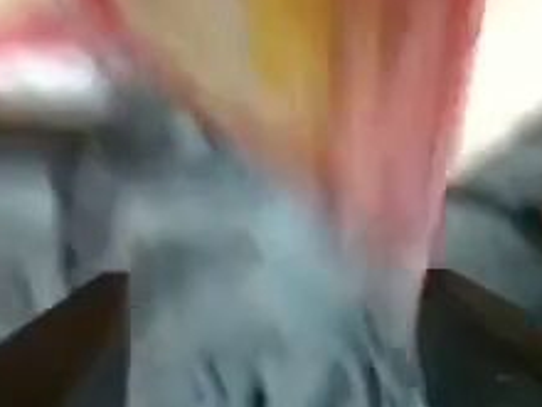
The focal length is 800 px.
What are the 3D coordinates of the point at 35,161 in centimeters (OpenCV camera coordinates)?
(-9.0, -1.6, 30.0)

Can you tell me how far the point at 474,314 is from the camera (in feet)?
0.303

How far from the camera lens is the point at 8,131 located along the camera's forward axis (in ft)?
0.951

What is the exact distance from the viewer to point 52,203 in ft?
1.009

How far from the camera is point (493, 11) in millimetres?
286

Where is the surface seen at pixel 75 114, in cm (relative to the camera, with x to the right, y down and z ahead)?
(-7.3, -3.3, 29.3)

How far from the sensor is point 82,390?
0.248 feet

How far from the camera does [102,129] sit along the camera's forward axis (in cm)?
30.5

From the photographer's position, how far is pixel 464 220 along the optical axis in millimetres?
2870

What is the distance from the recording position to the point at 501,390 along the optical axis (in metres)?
0.087

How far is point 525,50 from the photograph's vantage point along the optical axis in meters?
0.312
